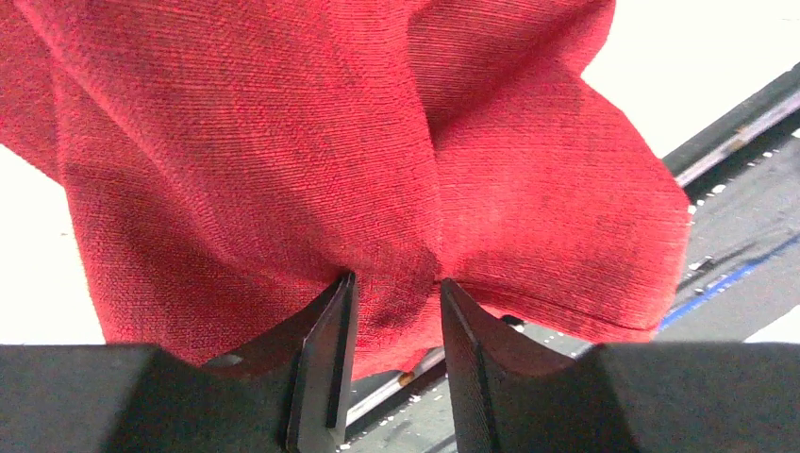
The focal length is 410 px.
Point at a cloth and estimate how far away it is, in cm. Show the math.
Position in the image: (278, 142)
Endpoints: (64, 189), (679, 189)
Apparent size = 679 − 64 = 615 px
Physical size ≈ 19.0 cm
Depth = focal length × physical size ÷ apparent size = 410 × 19.0 ÷ 615 = 12.7 cm
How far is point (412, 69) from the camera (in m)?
0.130
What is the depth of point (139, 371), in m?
0.033
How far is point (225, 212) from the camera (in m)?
0.123
